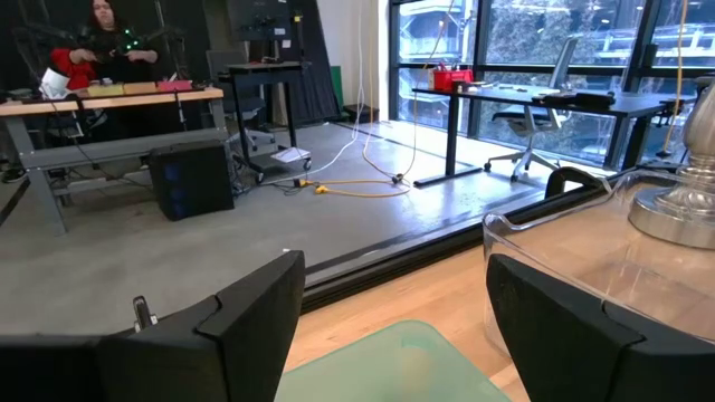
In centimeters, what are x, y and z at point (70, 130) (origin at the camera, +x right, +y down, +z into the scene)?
(-194.4, -50.1, 239.8)

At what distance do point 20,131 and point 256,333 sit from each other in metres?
2.914

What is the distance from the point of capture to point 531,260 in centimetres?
24.3

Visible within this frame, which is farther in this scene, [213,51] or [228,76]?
[213,51]

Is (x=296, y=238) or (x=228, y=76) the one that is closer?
(x=296, y=238)

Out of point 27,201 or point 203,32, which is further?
point 203,32

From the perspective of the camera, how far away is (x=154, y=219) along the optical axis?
2.557 meters

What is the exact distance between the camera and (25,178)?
3452 millimetres

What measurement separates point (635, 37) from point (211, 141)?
3359 millimetres

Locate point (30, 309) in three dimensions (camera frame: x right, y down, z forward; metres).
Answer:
(-1.542, 0.491, 1.673)

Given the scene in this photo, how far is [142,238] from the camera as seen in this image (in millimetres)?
2297

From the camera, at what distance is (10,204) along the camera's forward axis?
2.846 meters

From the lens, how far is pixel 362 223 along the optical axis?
2.447m

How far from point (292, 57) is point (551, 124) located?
87.01 inches

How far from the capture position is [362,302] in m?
0.367

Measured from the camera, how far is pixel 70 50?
7.324 ft

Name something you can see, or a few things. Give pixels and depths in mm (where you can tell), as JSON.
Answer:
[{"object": "clear tray", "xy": [603, 239]}, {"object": "green tray", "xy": [391, 363], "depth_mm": 222}]

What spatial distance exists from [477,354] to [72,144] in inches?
117.52
